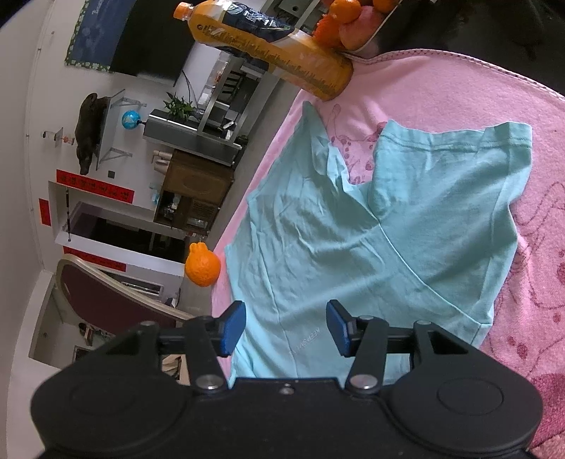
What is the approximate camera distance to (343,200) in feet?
0.93

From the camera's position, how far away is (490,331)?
4.99 inches

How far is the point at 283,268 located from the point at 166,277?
3.62 meters

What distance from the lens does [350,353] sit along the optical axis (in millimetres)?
89

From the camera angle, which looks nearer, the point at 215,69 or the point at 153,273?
the point at 215,69

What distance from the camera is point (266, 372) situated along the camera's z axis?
34.4 cm

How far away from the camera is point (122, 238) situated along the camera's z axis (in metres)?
3.40

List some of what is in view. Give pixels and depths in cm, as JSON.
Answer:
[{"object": "chair", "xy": [105, 293], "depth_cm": 58.0}, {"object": "orange drink bottle", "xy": [275, 46], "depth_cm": 29.8}, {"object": "single orange", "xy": [202, 265], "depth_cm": 62.8}]

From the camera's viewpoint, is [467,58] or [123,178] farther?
[123,178]

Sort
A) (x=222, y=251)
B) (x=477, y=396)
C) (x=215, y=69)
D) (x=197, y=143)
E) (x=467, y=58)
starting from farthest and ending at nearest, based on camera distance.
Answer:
(x=197, y=143)
(x=215, y=69)
(x=222, y=251)
(x=467, y=58)
(x=477, y=396)

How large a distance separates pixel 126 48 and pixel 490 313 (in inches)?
101.86

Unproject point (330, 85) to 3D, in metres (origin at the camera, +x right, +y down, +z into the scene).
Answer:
(0.066, -0.247, 0.353)

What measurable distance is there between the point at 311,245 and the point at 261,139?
1.82 metres

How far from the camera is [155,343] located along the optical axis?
0.07m

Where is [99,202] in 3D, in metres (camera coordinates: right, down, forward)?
(-2.438, -0.533, 2.731)

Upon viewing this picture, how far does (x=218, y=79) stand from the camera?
1796mm

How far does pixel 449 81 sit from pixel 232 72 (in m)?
2.15

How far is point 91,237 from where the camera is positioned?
310.4 cm
